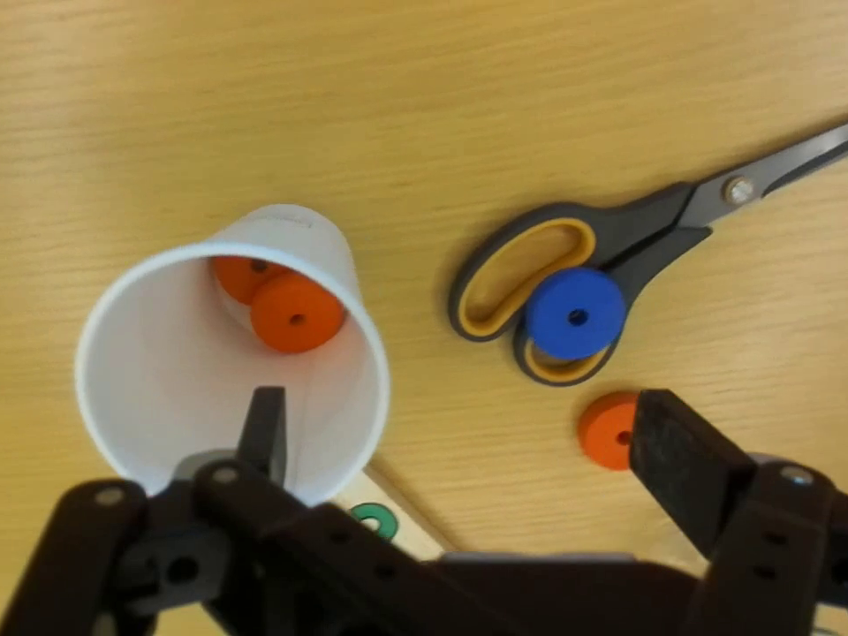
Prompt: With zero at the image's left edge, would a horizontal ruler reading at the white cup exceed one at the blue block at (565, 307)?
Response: no

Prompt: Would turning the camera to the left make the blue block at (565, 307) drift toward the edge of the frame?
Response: yes

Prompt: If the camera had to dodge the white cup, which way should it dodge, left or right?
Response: right

